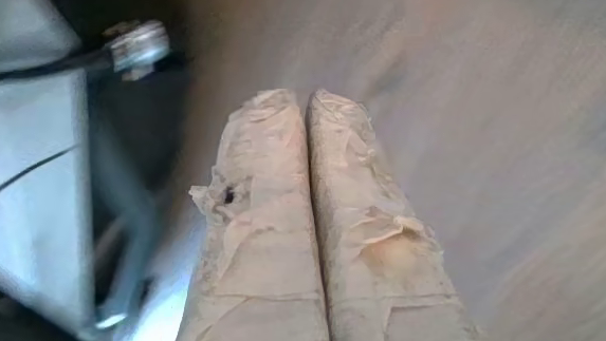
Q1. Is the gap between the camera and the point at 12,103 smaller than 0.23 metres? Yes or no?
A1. No

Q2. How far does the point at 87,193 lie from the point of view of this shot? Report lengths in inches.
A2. 18.4 inches

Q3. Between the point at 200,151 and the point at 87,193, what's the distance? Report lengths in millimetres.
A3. 281 millimetres

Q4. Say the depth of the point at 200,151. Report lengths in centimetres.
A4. 74.3 centimetres

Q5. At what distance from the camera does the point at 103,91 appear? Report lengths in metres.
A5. 0.429 metres

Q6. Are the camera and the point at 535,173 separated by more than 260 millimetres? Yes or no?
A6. Yes

